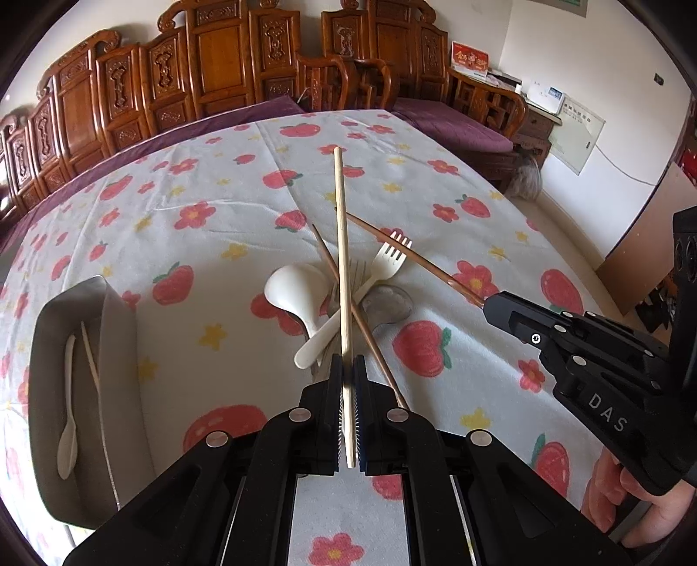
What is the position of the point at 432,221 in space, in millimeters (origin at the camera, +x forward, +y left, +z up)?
(297, -100, 88)

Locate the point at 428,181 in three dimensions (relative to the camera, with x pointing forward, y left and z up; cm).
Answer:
(35.0, -11.6, 16.5)

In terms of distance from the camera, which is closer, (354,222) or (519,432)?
(519,432)

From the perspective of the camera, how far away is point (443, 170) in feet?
1.24

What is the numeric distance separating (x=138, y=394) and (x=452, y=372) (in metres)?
0.26

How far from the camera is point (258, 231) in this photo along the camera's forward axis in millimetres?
267

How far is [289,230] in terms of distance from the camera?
269 millimetres

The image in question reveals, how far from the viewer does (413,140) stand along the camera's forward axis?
440 millimetres

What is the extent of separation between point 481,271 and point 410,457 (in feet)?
0.80

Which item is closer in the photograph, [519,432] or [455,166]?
[519,432]

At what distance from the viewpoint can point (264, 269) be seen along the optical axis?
0.783 feet

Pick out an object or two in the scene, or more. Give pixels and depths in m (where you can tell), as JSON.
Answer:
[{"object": "pale chopstick", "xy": [341, 244]}, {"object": "tabletop", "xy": [436, 192], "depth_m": 0.337}, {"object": "small white spoon", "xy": [69, 431]}, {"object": "thin pale stick", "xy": [92, 362]}]

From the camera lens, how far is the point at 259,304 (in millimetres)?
218

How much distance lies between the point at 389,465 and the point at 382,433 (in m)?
0.01

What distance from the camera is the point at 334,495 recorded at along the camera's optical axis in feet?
0.46

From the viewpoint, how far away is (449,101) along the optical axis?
108.5 centimetres

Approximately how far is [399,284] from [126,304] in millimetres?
261

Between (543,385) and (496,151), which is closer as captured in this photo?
(543,385)
